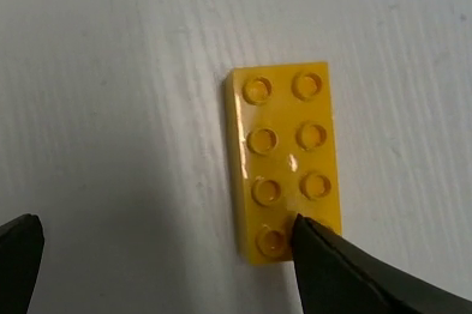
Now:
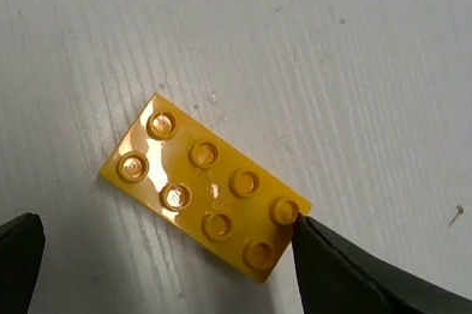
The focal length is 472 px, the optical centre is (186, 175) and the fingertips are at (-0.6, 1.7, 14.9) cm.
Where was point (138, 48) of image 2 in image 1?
[249, 47]
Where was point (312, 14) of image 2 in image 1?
[431, 11]
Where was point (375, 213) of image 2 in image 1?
out of view
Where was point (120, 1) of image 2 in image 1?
out of view
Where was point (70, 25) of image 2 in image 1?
[184, 24]
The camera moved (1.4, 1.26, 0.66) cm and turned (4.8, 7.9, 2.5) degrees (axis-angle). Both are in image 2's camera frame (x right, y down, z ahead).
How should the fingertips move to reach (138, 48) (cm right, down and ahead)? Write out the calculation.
In image 1: (249, 47)
Lens distortion: small
With the camera's turn undone = (249, 47) rotated by (-4.8, -7.9, -2.5) degrees = (178, 88)
Shift in x = 178 − 138 = 40 px
Pixels from centre = 178 − 186 = -8 px
Depth = (focal length × move right − pixels from centre × move ahead) / shift = (472 × 1.4 − (-8) × 0.66) / 40 = (660.8 − (-5.28)) / 40 = 666.08 / 40 = 16.7 cm
Right of the camera = (x − centre x) × depth / focal length = (138 − 186) × 16.7 / 472 = -1.7 cm
Down from the camera = (y − centre y) × depth / focal length = (48 − 175) × 16.7 / 472 = -4.5 cm
From the fingertips = (right, down, depth) − fingertips = (-1.7, -4.5, 16.7) − (-0.6, 1.7, 14.9) = (-1.1, -6.2, 1.8) cm
Between the fingers? no
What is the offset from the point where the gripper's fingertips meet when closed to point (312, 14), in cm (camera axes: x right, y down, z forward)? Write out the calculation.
In image 1: (431, 11)
Lens distortion: small
With the camera's turn undone = (431, 11) rotated by (-4.8, -7.9, -2.5) degrees = (343, 54)
Shift in y = 54 − 14 = 40 px
Pixels from centre = 54 − 175 = -121 px
Depth = (focal length × move down − pixels from centre × move ahead) / shift = (472 × 1.26 − (-121) × 0.66) / 40 = (594.72 − (-79.86)) / 40 = 674.58 / 40 = 16.9 cm
Right of the camera = (x − centre x) × depth / focal length = (312 − 186) × 16.9 / 472 = 4.5 cm
Down from the camera = (y − centre y) × depth / focal length = (14 − 175) × 16.9 / 472 = -5.8 cm
From the fingertips = (right, down, depth) − fingertips = (4.5, -5.8, 16.9) − (-0.6, 1.7, 14.9) = (5.1, -7.5, 2.0) cm
Between the fingers? no
